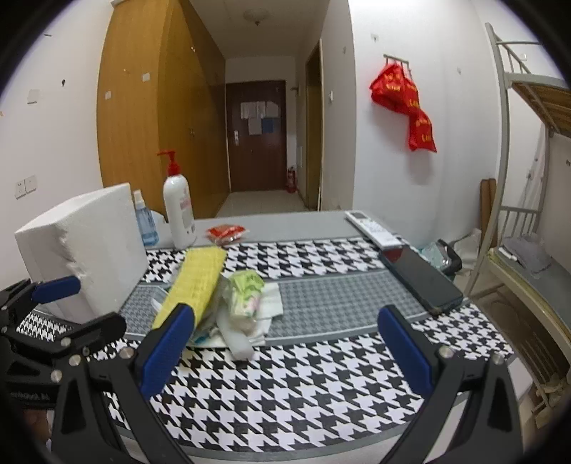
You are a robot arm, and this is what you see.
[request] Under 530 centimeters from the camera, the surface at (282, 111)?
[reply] yes
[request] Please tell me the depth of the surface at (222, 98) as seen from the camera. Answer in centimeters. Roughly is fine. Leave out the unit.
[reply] 288
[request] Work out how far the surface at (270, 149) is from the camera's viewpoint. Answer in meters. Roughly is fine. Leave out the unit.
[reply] 3.58
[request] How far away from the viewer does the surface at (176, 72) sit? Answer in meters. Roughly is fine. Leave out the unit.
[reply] 1.19
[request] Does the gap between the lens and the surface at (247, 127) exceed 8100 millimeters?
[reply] no
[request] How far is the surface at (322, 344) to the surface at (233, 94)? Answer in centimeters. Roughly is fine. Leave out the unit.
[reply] 401
